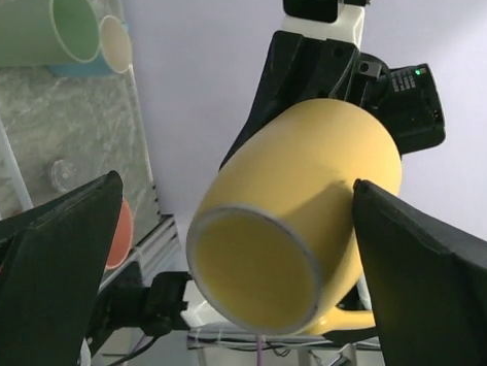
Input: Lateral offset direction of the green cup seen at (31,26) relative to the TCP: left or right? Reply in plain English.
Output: With the gripper as reference, the green cup seen at (31,26) sits to the left.
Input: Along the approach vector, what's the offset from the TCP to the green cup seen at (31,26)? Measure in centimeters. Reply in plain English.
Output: For the fingertips to be even with the green cup seen at (31,26), the arm must advance 26.9 centimeters.
